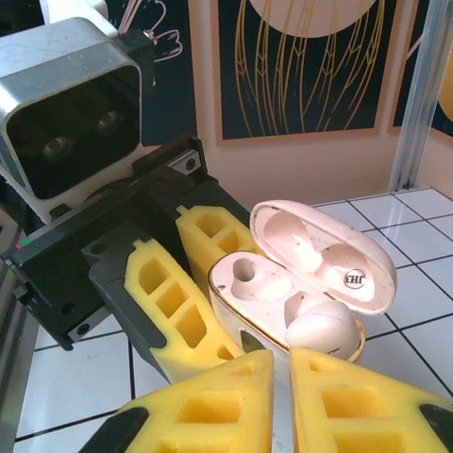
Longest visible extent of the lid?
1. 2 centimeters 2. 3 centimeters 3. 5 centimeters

3.

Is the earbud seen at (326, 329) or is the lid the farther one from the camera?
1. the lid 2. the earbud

1.

